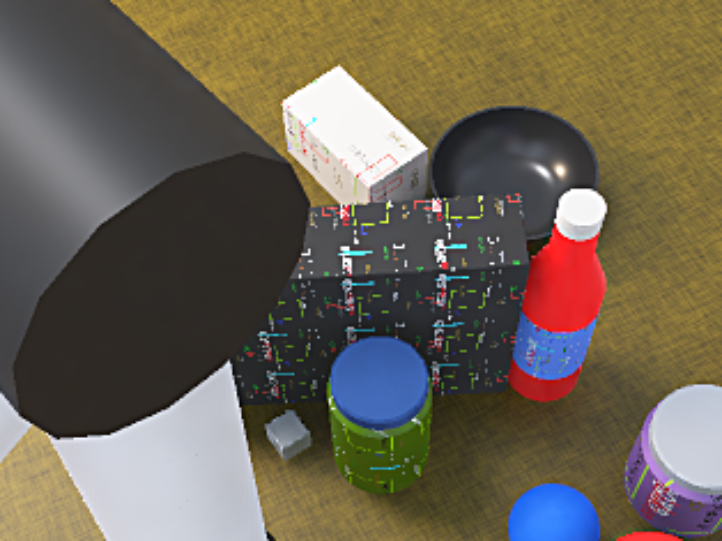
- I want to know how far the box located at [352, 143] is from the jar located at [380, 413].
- 296 mm
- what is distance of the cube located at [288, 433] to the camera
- 910 mm
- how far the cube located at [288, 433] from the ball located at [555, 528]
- 222 mm
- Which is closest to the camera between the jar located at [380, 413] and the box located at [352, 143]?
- the jar
